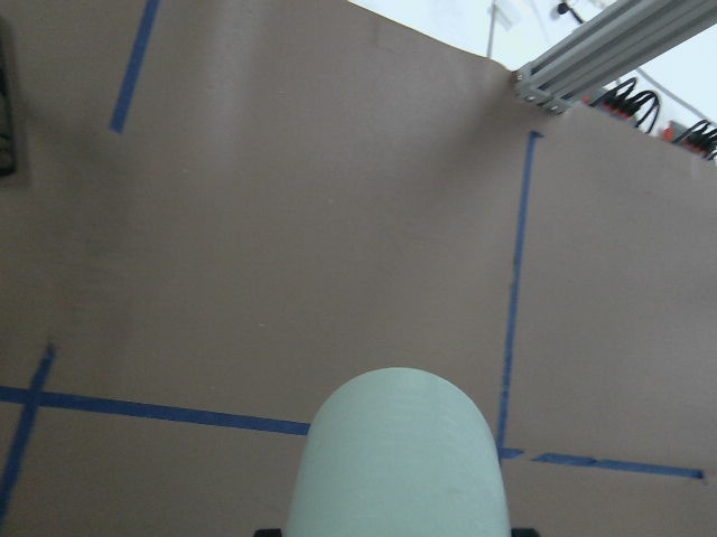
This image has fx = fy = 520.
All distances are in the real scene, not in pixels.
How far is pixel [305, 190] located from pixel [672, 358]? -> 19.0 in
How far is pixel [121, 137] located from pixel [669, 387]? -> 25.0 in
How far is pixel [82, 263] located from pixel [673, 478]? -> 25.6 in
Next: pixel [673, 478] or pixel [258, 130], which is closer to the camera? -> The nearer one is pixel [258, 130].
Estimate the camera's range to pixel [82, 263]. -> Roughly 15.2 in from the viewpoint.
